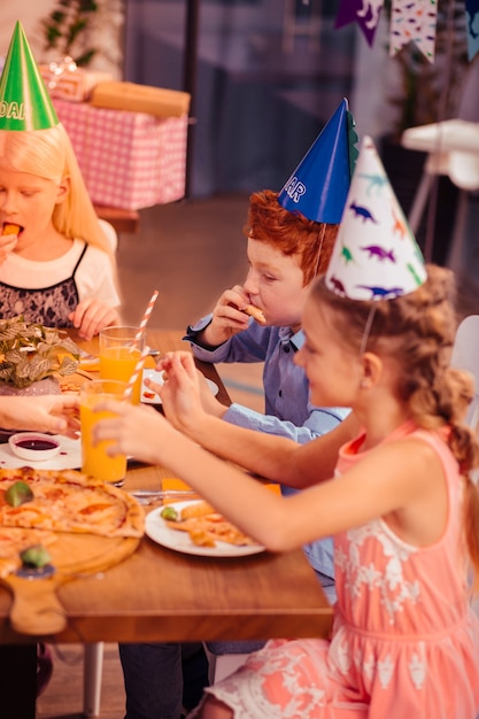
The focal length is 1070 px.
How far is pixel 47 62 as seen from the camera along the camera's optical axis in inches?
210

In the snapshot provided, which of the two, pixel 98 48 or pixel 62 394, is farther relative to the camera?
pixel 98 48

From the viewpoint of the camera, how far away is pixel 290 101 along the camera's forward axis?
26.3 ft

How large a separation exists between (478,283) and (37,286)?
398 cm

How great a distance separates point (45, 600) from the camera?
134 centimetres

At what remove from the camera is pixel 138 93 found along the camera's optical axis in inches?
172

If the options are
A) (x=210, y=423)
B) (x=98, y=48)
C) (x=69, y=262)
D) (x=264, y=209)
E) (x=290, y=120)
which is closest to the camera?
(x=210, y=423)

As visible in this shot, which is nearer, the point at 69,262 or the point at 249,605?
the point at 249,605

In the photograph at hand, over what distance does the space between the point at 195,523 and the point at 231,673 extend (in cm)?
31

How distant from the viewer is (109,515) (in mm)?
1570

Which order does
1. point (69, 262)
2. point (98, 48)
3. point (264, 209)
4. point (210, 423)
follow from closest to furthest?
point (210, 423) → point (264, 209) → point (69, 262) → point (98, 48)

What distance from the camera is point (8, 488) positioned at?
160cm

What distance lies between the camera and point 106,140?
14.3 ft

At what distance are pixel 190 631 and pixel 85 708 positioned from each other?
1.20 m

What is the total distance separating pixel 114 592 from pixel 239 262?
208 inches

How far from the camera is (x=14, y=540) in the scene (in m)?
1.47

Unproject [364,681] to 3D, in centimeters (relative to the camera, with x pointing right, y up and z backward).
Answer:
(18, -46, -154)

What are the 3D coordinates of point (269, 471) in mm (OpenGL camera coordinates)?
(50, -188, -1801)

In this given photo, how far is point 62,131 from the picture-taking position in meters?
2.59

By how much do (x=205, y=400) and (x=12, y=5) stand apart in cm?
357

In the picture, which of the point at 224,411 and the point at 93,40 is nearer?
the point at 224,411

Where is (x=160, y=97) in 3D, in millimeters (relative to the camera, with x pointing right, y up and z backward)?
(-324, 1073, -4379)

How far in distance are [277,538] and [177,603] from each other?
153 millimetres
